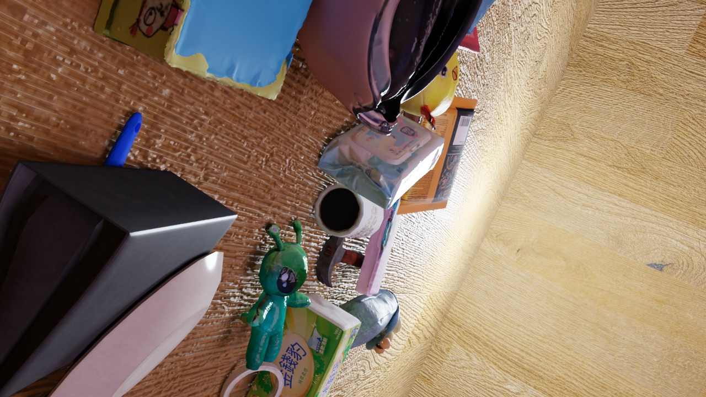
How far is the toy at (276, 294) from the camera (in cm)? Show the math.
Endpoints: (297, 219), (255, 370)
Actual size ≈ 20.1 cm
Size in pixels = √((297 - 255)² + (370 - 219)²) = 157 px
Focal length ≈ 510 px
Depth = focal length · actual size / size in pixels = 510 · 20.1 / 157 = 65.3 cm
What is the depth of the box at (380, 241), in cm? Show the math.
Endpoints: (398, 199), (371, 295)
Actual size ≈ 19.1 cm
Size in pixels = √((398 - 371)² + (295 - 199)²) = 100 px
Depth = focal length · actual size / size in pixels = 510 · 19.1 / 100 = 97.4 cm
